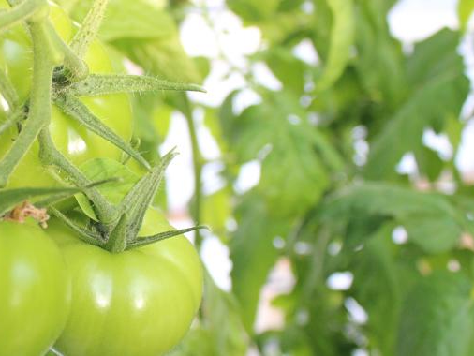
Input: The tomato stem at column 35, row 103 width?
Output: approximately 0.7 cm
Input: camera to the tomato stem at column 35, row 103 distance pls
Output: approximately 41.7 cm
